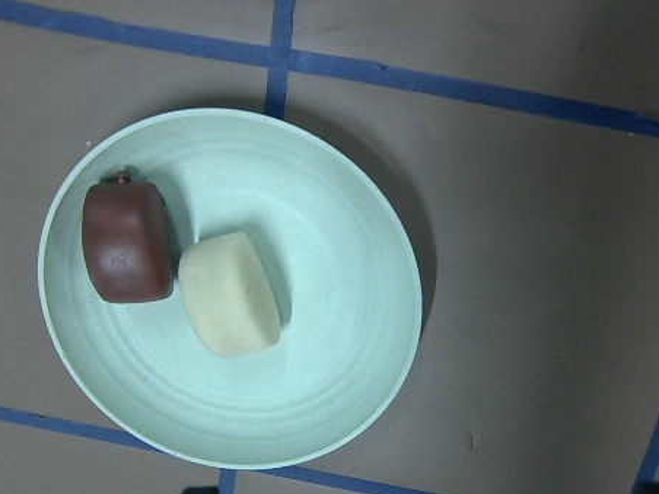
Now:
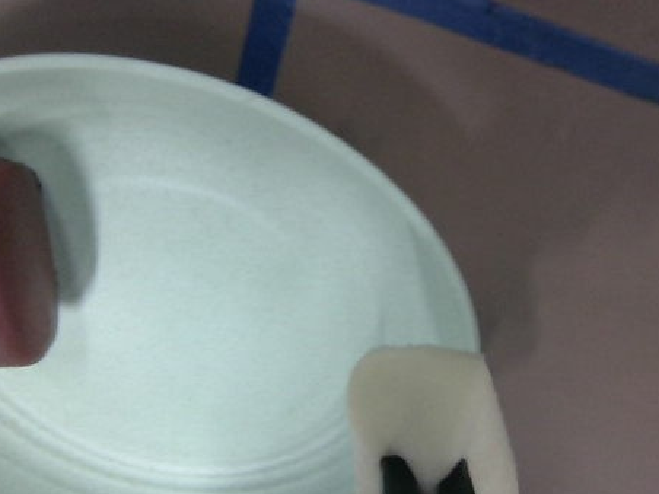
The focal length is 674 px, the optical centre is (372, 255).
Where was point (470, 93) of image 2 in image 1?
[384, 114]
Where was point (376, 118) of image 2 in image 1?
[338, 136]
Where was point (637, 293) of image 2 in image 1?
[516, 225]
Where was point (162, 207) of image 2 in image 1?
[229, 206]
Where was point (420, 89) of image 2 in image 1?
[358, 116]
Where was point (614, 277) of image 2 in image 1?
[498, 216]
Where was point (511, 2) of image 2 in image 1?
[393, 63]
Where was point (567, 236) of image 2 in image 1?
[461, 192]
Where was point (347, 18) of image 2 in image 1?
[314, 84]
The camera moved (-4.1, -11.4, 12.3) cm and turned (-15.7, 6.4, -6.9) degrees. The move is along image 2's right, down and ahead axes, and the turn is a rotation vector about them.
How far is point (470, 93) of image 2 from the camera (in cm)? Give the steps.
In image 1: (384, 114)
Lens distortion: small
Corrected for the turn = (384, 114) rotated by (15.7, -6.4, 6.9) degrees = (336, -99)
Disparity in y = -99 - 93 = -192 px
Pixels from centre = -99 - 255 = -354 px
Depth = (focal length × move down - pixels from centre × move ahead) / disparity = (674 × (-11.4) - (-354) × 12.3) / (-192) = (-7683.6 - (-4354.2)) / (-192) = -3329.4 / (-192) = 17.3 cm
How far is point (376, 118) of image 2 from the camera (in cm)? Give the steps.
In image 1: (338, 136)
Lens distortion: small
Corrected for the turn = (338, 136) rotated by (15.7, -6.4, 6.9) degrees = (283, -81)
Disparity in y = -81 - 118 = -199 px
Pixels from centre = -81 - 255 = -336 px
Depth = (focal length × move down - pixels from centre × move ahead) / disparity = (674 × (-11.4) - (-336) × 12.3) / (-199) = (-7683.6 - (-4132.8)) / (-199) = -3550.8 / (-199) = 17.8 cm
